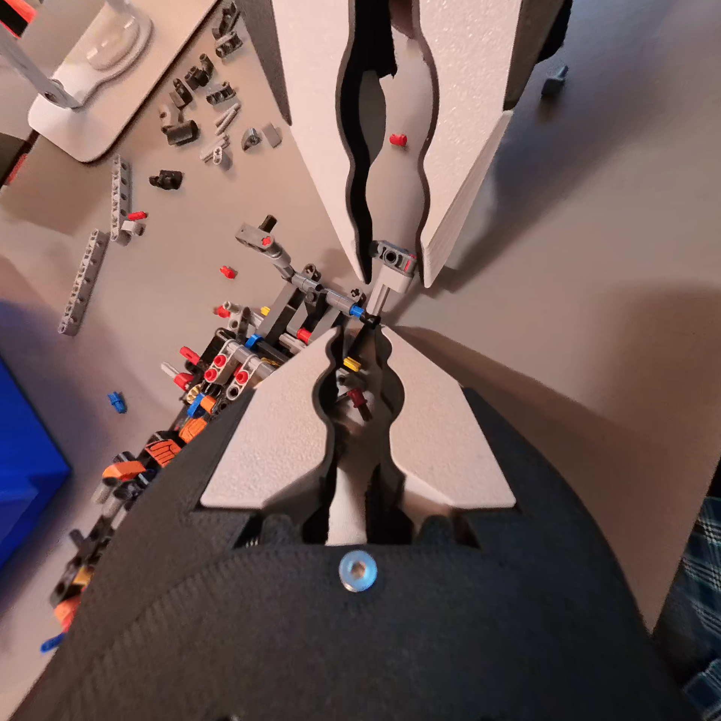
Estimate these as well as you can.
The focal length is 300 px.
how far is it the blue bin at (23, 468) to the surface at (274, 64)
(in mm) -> 249 mm
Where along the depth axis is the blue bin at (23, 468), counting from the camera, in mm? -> 180 mm
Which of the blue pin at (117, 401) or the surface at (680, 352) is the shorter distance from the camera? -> the surface at (680, 352)
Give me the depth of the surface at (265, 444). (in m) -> 0.076 m
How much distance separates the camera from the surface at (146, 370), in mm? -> 205 mm
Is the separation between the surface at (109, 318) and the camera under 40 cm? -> yes
